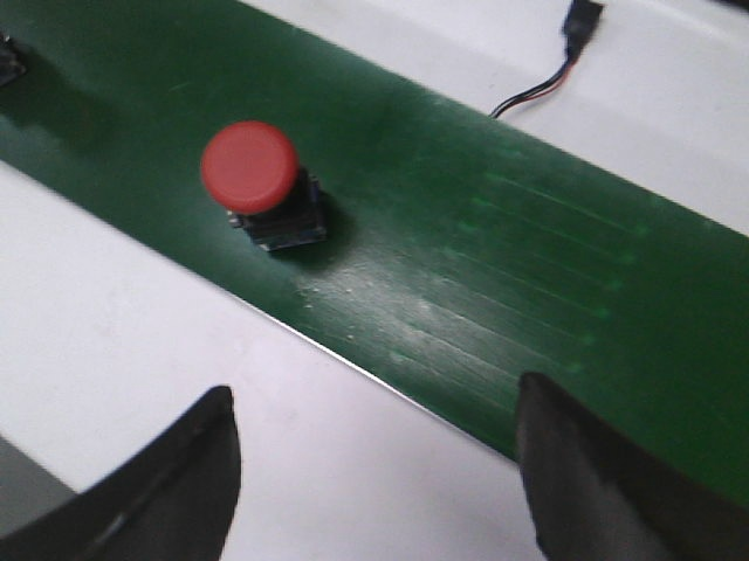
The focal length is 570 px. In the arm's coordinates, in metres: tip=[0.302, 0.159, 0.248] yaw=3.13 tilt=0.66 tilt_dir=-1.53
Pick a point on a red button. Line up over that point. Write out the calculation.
Red button: pixel (251, 163)
Where the gripper would land: (401, 437)
Offset right in the image ≈ -0.052 m
Offset up in the image ≈ 0.101 m
Image right, in the arm's axes = (cos(yaw), sin(yaw)) = (cos(3.13), sin(3.13)) = (-1.000, 0.012)
Image up, in the arm's axes = (-sin(yaw), cos(yaw)) = (-0.012, -1.000)
Move = offset right * image right + offset up * image up = -0.052 * (-1.000, 0.012) + 0.101 * (-0.012, -1.000) = (0.051, -0.102) m
Goal = tip + move = (0.302, 0.159) + (0.051, -0.102) = (0.353, 0.057) m
Length of the move = sqrt(0.051^2 + (-0.102)^2) = 0.114 m
Lined up to begin with (within 0.02 m)? 0.114 >= 0.02, so no
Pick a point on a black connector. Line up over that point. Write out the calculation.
Black connector: pixel (581, 22)
Where the gripper would land: (401, 437)
Offset right in the image ≈ 0.122 m
Offset up in the image ≈ 0.246 m
Image right, in the arm's axes = (cos(yaw), sin(yaw)) = (cos(3.13), sin(3.13)) = (-1.000, 0.012)
Image up, in the arm's axes = (-sin(yaw), cos(yaw)) = (-0.012, -1.000)
Move = offset right * image right + offset up * image up = 0.122 * (-1.000, 0.012) + 0.246 * (-0.012, -1.000) = (-0.125, -0.245) m
Goal = tip + move = (0.302, 0.159) + (-0.125, -0.245) = (0.177, -0.086) m
Length of the move = sqrt((-0.125)^2 + (-0.245)^2) = 0.275 m
Lined up to begin with (within 0.02 m)? 0.275 >= 0.02, so no
